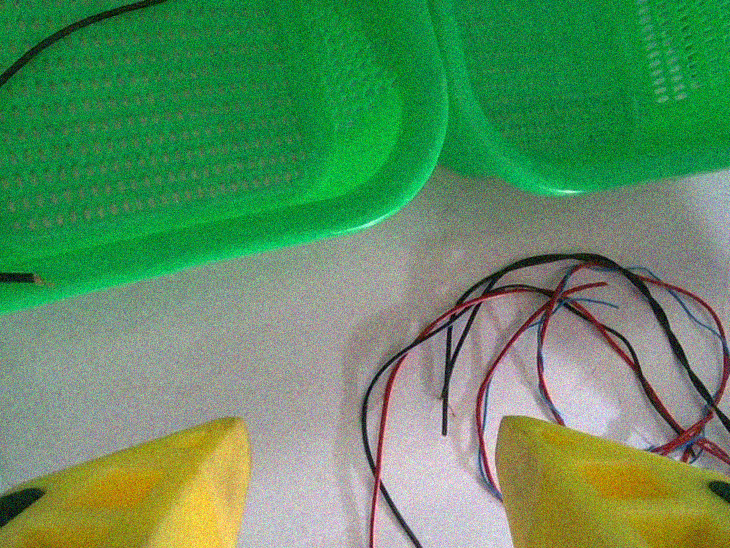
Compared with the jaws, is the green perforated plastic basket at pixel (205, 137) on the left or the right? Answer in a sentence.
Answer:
Relative to the gripper, the green perforated plastic basket at pixel (205, 137) is on the left.
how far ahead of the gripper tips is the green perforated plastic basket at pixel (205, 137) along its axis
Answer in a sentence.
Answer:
The approach-axis offset between the TCP and the green perforated plastic basket at pixel (205, 137) is 20.2 cm.
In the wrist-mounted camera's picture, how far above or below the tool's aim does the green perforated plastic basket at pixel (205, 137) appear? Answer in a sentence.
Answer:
In the gripper frame, the vertical correction needed to align with the green perforated plastic basket at pixel (205, 137) is 3.0 cm up.
